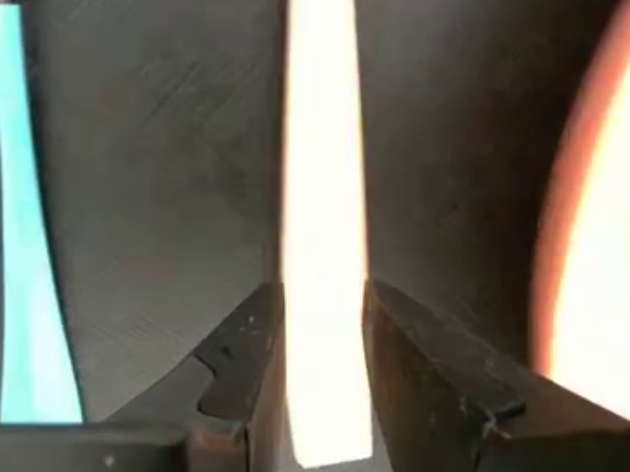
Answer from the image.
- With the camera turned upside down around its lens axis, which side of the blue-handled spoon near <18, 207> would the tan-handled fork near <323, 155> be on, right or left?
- left
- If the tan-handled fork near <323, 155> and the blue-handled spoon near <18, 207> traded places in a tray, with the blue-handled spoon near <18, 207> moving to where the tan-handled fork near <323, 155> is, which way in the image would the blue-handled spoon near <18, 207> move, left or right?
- right
